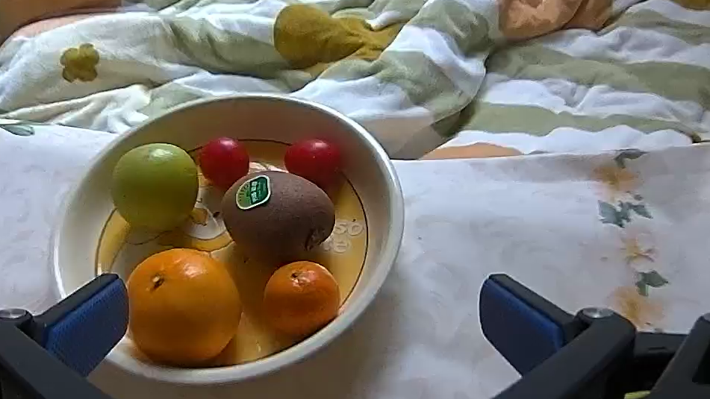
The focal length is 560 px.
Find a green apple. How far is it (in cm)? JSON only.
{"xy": [152, 186], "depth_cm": 30.0}
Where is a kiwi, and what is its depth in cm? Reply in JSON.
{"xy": [281, 219], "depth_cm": 27.4}
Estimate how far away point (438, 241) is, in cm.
30.4
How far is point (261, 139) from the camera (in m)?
0.366
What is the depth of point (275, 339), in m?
0.262
